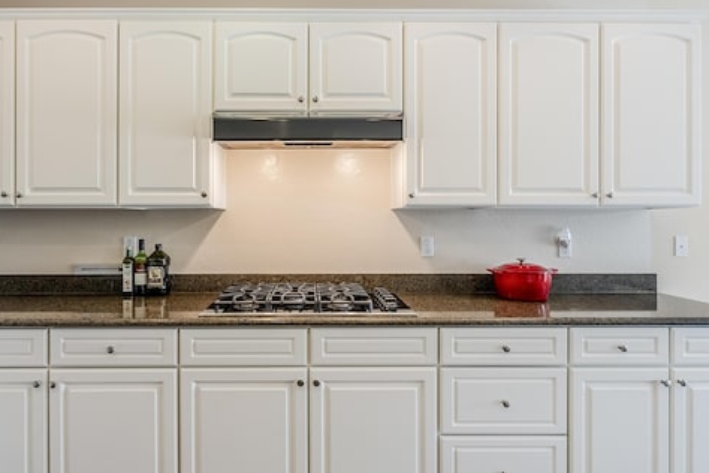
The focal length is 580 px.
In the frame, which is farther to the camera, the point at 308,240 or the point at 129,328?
the point at 308,240

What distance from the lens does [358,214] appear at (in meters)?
3.04

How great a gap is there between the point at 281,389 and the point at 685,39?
2.38 metres

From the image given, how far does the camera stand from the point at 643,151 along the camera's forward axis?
2764 millimetres

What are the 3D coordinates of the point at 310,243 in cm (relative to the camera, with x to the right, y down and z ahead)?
(-23, 4, 302)

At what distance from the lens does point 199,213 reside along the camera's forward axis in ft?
9.72

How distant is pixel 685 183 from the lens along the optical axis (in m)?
2.78

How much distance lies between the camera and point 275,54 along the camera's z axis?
2.62 meters

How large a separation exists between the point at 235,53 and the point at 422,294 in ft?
4.86

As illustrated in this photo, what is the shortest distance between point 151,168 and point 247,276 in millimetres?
749

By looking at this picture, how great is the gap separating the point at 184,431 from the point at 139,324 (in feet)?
1.52

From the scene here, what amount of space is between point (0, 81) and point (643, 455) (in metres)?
3.17

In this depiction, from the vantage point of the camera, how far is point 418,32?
2674 mm

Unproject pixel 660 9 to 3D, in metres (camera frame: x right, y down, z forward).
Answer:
(1.45, -1.08, 2.92)

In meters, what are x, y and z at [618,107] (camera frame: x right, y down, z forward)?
(1.19, -0.59, 2.75)

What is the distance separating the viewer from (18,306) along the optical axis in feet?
8.15

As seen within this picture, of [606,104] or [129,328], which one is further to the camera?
[606,104]

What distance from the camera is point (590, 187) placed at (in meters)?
2.75

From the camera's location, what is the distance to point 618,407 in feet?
7.93

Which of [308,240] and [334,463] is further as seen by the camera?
[308,240]

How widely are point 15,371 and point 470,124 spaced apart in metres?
2.19
